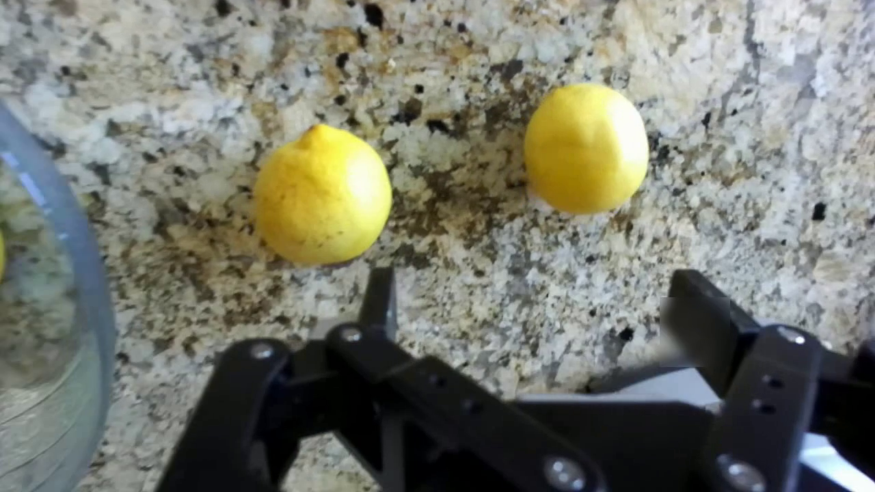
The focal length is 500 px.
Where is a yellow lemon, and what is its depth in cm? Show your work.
Pixel: (323, 190)
Edges: (272, 248), (372, 148)
Size in the image = sqrt((372 - 272)**2 + (248 - 148)**2) = 141 px
Real size ~ 6.5 cm
Depth = focal length * real size / size in the image = 500 * 6.5 / 141 = 23.0 cm
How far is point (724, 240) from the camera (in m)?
0.309
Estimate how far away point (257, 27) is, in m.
0.241
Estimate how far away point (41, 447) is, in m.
0.269
